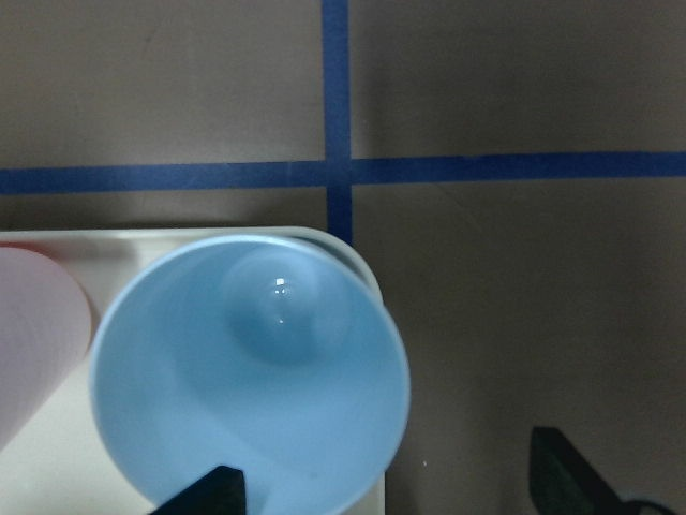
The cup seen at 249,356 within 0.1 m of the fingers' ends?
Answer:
yes
